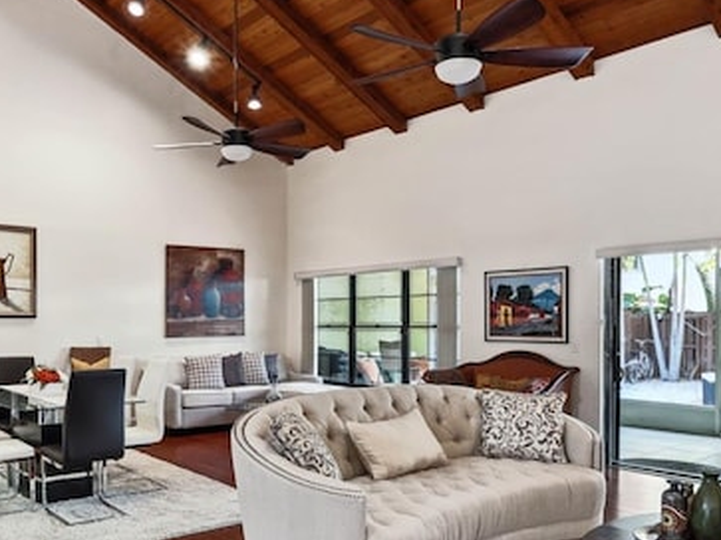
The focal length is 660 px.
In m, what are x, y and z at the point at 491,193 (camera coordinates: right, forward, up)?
(1.38, 7.45, 0.80)

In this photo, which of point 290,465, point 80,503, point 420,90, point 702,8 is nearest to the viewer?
point 290,465

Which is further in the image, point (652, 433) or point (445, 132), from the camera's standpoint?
point (445, 132)

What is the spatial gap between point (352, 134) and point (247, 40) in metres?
1.84

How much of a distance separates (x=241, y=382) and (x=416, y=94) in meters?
4.20

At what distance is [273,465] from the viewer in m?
2.73

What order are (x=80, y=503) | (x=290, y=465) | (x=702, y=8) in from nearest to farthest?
(x=290, y=465) < (x=80, y=503) < (x=702, y=8)

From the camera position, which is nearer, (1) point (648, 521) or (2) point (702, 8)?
(1) point (648, 521)

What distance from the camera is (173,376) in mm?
8209

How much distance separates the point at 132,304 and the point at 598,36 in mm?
5868

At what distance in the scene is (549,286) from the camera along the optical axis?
6.89 metres

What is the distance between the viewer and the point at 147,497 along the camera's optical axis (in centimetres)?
483

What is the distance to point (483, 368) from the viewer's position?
23.3ft

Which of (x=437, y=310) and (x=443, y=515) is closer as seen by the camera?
(x=443, y=515)

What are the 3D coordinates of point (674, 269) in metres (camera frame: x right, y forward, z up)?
(2.82, 6.39, -0.02)

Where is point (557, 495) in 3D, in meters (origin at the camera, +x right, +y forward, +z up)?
(1.07, 3.66, -1.24)

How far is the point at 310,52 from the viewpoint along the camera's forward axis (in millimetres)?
7427

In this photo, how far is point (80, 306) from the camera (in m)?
7.70

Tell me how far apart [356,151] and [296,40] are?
192cm

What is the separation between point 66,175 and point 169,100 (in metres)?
1.81

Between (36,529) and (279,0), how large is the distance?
554 cm

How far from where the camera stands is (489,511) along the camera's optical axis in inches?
130

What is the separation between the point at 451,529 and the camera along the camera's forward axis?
10.1 feet
